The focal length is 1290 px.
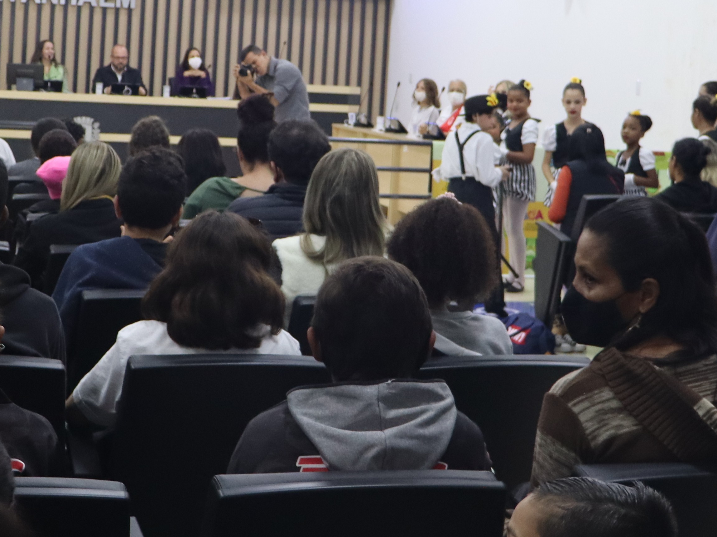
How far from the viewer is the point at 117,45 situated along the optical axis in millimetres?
14071

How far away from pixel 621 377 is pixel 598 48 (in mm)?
8809

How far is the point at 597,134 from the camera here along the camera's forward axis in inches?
276

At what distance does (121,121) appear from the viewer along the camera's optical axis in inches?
427

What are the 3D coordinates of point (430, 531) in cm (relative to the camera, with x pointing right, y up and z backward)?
(10, -37, -189)

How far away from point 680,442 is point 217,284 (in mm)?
1036

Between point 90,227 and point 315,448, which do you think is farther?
point 90,227

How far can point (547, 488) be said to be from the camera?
5.34 ft

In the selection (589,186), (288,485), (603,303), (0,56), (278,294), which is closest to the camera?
(288,485)

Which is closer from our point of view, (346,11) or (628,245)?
(628,245)

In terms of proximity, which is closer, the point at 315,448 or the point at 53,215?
the point at 315,448

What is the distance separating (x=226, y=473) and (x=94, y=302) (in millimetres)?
979

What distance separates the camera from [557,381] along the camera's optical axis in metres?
2.38

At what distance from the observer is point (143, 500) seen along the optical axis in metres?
2.58

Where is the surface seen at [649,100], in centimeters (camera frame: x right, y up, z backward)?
(222, 129, -988)

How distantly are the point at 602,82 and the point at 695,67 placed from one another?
1.29 meters

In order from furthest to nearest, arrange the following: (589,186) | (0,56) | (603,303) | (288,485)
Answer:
(0,56)
(589,186)
(603,303)
(288,485)

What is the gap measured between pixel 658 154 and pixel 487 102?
4.84ft

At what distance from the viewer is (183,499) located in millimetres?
2598

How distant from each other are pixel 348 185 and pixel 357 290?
1.34 meters

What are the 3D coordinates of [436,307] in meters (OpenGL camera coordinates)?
(0.18, -0.09, -3.11)

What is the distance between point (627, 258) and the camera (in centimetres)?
231

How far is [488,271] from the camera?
10.2 ft
